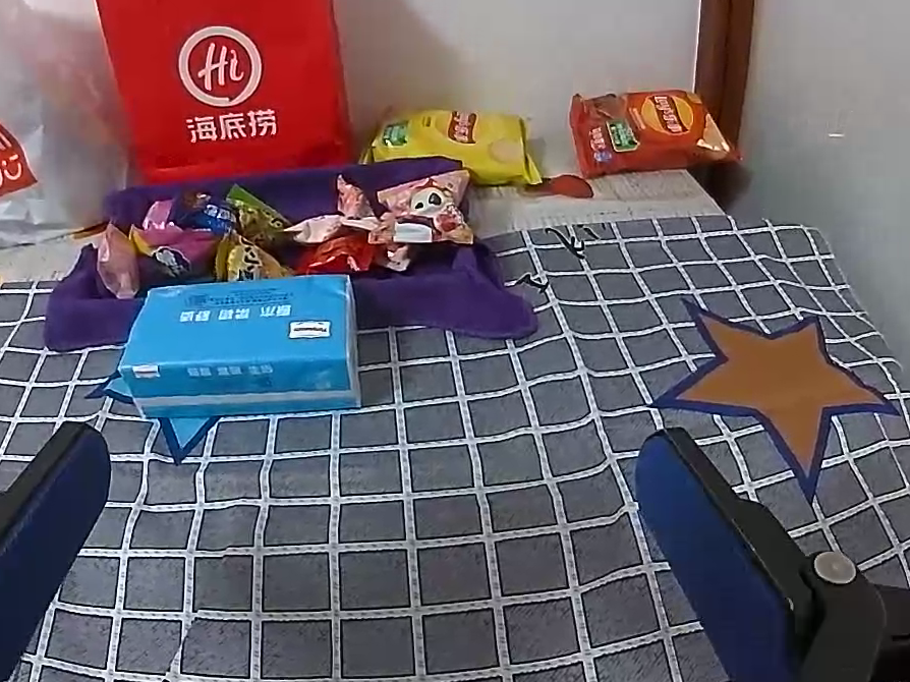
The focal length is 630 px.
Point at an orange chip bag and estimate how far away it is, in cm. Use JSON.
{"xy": [635, 129], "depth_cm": 66.0}
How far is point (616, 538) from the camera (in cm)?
30.0
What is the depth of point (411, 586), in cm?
30.0
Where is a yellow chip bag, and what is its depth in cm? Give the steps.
Location: (489, 144)
Opposite edges: (373, 139), (528, 152)
Span in pixels = √((528 - 373)² + (152 - 139)²) = 156 px
Physical span ≈ 16.7 cm
Depth = focal length · physical span / span in pixels = 630 · 16.7 / 156 = 67.4 cm
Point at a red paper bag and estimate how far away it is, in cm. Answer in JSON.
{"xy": [222, 38], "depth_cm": 57.2}
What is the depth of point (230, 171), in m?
0.652
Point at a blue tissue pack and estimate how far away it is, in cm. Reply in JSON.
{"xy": [245, 346], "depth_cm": 39.2}
